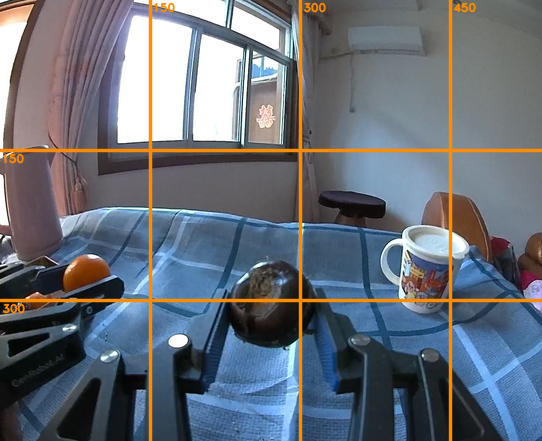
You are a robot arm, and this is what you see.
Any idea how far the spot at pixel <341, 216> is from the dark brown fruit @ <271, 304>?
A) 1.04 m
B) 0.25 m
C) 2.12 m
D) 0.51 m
C)
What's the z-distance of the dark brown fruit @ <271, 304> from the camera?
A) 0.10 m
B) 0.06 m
A)
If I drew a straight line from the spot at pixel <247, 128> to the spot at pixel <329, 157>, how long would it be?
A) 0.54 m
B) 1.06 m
B)
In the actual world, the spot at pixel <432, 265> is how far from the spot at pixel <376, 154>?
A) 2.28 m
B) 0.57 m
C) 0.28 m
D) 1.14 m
A)
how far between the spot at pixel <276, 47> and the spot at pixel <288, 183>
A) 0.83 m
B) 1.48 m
B)
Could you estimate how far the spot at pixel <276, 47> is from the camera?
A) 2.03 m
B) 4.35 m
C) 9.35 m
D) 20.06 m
A)
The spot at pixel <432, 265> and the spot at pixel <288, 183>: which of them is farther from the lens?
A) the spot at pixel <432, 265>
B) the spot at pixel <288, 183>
B)
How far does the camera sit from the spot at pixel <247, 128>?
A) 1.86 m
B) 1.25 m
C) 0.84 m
A)
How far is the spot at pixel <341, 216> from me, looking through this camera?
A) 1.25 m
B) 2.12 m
B)
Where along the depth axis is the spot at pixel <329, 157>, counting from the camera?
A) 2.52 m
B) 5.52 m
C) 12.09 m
A)
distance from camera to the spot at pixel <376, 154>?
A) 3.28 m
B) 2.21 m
B)
